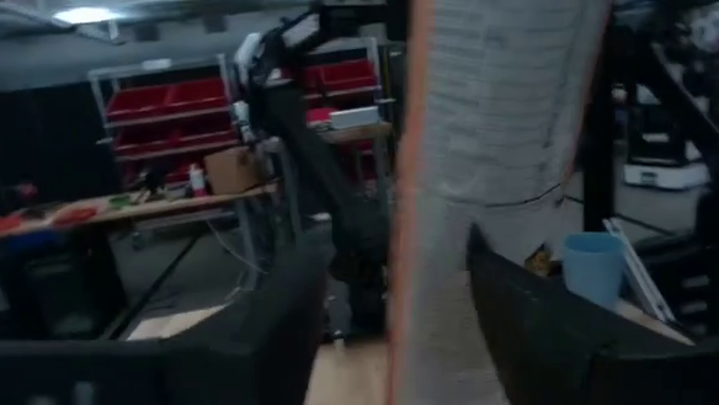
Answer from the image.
[request] What's the depth of the spot at pixel x=472, y=44 in this frame, in inches? Format: JSON
[reply] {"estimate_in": 3.6}
[request] The spot at pixel x=446, y=256 — depth, in inches? Format: JSON
[reply] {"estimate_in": 4.4}
[request] depth check: the spot at pixel x=168, y=54 beyond the box located at x=490, y=122? Format: JSON
[reply] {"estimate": true}
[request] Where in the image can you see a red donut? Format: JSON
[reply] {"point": null}
